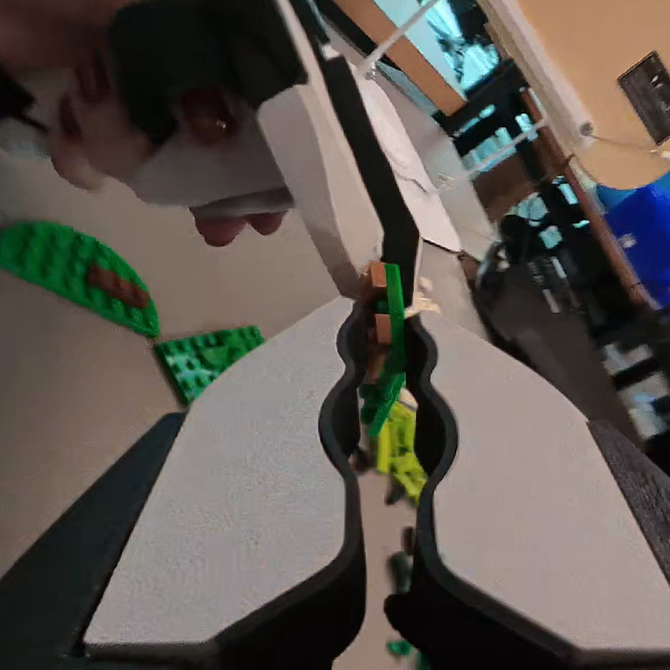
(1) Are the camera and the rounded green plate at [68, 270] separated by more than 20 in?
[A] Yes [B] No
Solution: [B] No
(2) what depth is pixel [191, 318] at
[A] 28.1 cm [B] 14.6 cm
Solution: [A] 28.1 cm
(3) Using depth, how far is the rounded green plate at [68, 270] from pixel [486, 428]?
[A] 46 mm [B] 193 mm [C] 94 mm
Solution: [B] 193 mm
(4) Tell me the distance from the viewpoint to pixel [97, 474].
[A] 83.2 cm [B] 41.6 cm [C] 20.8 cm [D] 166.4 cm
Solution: [C] 20.8 cm
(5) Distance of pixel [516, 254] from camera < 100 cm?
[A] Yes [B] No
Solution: [B] No
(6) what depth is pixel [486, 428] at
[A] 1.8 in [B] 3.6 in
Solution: [B] 3.6 in
